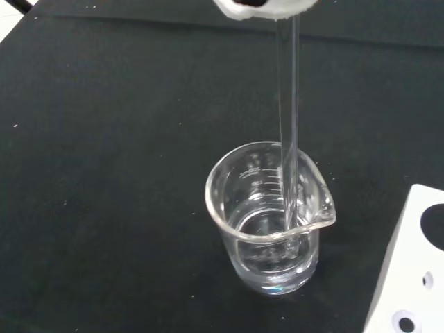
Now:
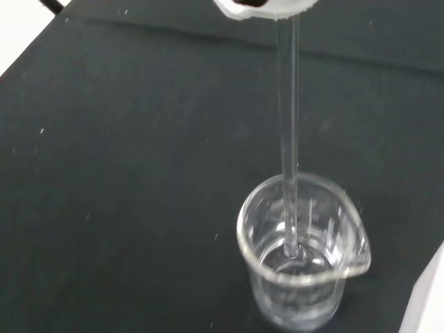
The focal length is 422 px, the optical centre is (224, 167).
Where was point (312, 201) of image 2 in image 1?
[280, 167]
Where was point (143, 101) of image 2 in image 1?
[116, 91]
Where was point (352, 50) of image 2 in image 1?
[317, 28]
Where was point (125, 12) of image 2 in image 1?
[94, 7]
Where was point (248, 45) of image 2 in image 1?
[216, 30]
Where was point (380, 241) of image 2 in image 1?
[352, 205]
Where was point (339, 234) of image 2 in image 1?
[307, 196]
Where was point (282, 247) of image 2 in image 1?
[258, 217]
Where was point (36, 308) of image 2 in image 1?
[20, 296]
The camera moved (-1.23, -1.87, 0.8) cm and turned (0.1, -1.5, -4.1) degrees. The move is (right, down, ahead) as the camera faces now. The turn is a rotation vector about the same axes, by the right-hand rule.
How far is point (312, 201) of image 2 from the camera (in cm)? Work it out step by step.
Match in image 1: (280, 167)
Lens distortion: small
With the camera's turn undone = (280, 167) rotated by (-0.1, 1.5, 4.1) degrees = (291, 172)
Disparity in y = 172 - 201 = -29 px
Pixels from centre = 172 - 167 = 5 px
Depth = (focal length * move down - pixels from centre * move ahead) / disparity = (422 * (-1.87) - 5 * 0.8) / (-29) = (-789.14 - 4) / (-29) = -793.14 / (-29) = 27.3 cm
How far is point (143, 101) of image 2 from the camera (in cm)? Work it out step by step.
Match in image 1: (116, 91)
Lens distortion: small
With the camera's turn undone = (116, 91) rotated by (-0.1, 1.5, 4.1) degrees = (133, 85)
Disparity in y = 85 - 101 = -16 px
Pixels from centre = 85 - 167 = -82 px
Depth = (focal length * move down - pixels from centre * move ahead) / disparity = (422 * (-1.87) - (-82) * 0.8) / (-16) = (-789.14 - (-65.6)) / (-16) = -723.54 / (-16) = 45.2 cm
